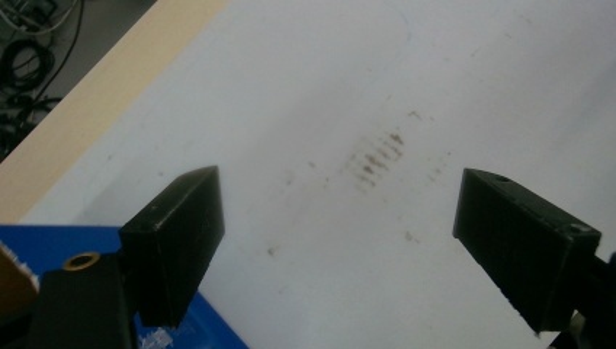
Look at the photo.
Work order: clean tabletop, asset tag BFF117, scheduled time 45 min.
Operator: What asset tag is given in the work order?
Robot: The asset tag is BFF117.
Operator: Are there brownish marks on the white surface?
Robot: Yes, there are.
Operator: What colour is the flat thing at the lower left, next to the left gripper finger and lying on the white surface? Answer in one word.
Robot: Blue
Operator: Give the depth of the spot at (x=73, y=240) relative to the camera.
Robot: approximately 24.5 centimetres
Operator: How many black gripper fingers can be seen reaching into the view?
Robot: There are two black gripper fingers.
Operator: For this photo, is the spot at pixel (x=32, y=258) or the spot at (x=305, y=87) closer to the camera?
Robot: the spot at pixel (x=32, y=258)
